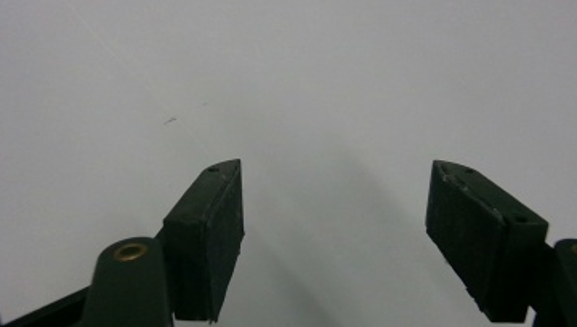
Between pixel (x=539, y=96) and pixel (x=194, y=265), the greater distance from the camera belongs to pixel (x=539, y=96).
Relative to the camera, pixel (x=444, y=137) sits at a depth of 7.7 in.
Comparing how far pixel (x=491, y=84) and pixel (x=61, y=77) are from the camera, the nearer is pixel (x=61, y=77).
Pixel (x=366, y=95) lies at roughly 7.7 in from the camera.
